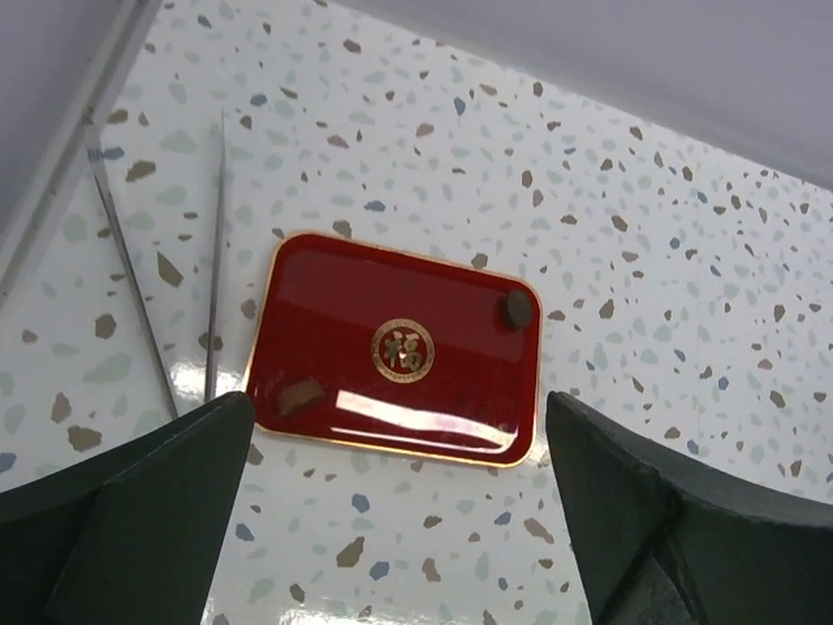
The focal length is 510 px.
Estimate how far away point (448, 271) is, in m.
0.461
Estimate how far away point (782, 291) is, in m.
0.581
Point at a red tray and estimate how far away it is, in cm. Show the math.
Pixel: (423, 371)
Endpoints: (259, 327), (536, 371)
Size in pixels = sqrt((536 - 259)**2 + (371 - 327)**2) = 280 px
Actual size ~ 24.3 cm
Depth = focal length * actual size / size in pixels = 510 * 24.3 / 280 = 44.3 cm
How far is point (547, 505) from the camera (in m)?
0.435
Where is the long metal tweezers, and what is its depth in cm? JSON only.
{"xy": [91, 133], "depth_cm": 41.6}
